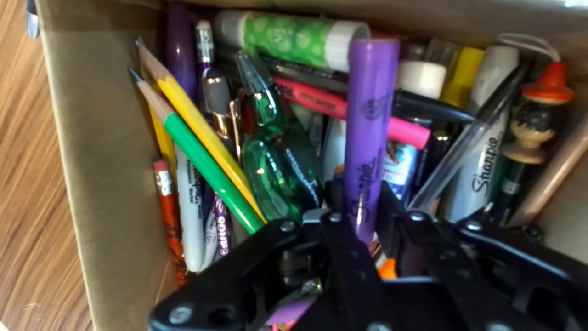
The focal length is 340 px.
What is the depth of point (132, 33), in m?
0.136
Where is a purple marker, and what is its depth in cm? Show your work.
Pixel: (372, 97)
Opposite edges: (345, 140), (386, 145)
Size in pixels = √((386 - 345)² + (145 - 140)²) = 41 px
Physical size ≈ 1.6 cm
Depth = focal length × physical size / size in pixels = 340 × 1.6 / 41 = 13.3 cm
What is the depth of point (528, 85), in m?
0.147
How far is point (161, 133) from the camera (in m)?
0.163
